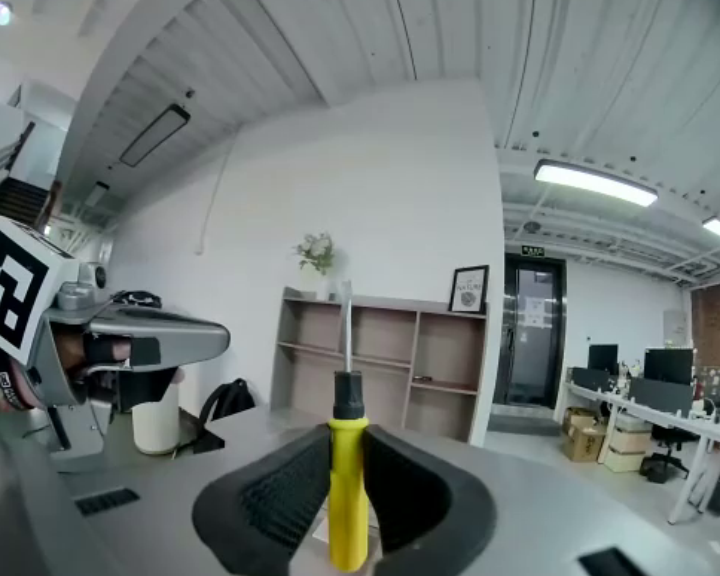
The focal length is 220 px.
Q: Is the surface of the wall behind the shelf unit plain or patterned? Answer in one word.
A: Plain
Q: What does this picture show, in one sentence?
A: It shows a gripper holding up a screwdriver above a table in a bright office space.
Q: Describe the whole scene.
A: A black gripper holds a tool with a yellow handle upright over a grey table, with another hand-held gripper device to the left. Behind the table is a shelf unit with flowers and a framed print on top, against a white wall. To the right is an office area with desks, monitors, cardboard boxes and a dark door.
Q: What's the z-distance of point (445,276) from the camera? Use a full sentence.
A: Point (445,276) lies at roughly 1004mm from the camera.
